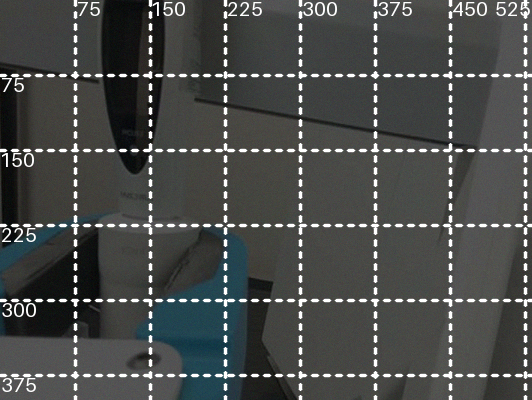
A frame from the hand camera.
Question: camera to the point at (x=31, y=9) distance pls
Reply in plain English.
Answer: Maybe 19.2 cm.

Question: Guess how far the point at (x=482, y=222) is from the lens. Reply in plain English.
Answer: Depth: 16.9 cm.

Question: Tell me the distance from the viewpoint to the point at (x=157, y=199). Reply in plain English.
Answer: 11.7 cm, roughly.

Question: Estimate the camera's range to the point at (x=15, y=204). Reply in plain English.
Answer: About 112.5 cm.

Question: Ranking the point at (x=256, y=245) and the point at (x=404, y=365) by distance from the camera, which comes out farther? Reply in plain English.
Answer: The point at (x=256, y=245) is further.

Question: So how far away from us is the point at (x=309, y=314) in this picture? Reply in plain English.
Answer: It's 44.3 cm away.

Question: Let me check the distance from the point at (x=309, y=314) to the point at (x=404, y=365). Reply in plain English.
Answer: Just about 14.2 cm.

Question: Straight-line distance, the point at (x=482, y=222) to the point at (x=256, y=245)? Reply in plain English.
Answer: About 84.9 cm apart.

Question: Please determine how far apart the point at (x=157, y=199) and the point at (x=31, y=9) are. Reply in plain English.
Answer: 12.9 cm

